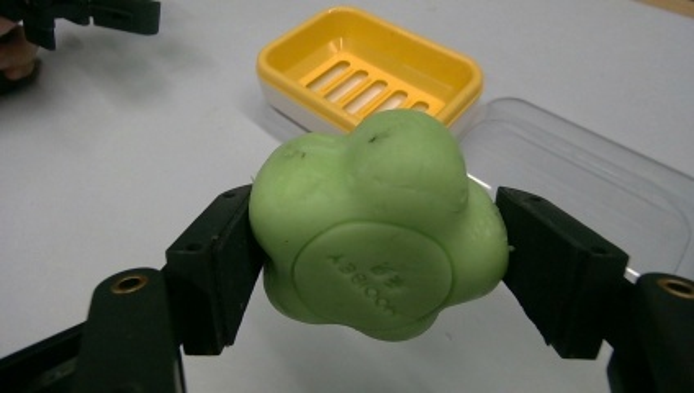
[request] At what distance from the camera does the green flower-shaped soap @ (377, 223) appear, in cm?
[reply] Looks like 7.2 cm.
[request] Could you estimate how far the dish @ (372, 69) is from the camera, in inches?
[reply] Approximately 10.1 in.
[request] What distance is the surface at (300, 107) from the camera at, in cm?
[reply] I'd estimate 21.5 cm.
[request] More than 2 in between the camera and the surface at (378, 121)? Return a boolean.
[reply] true
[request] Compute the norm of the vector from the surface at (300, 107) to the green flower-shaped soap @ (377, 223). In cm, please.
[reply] Just about 15.9 cm.
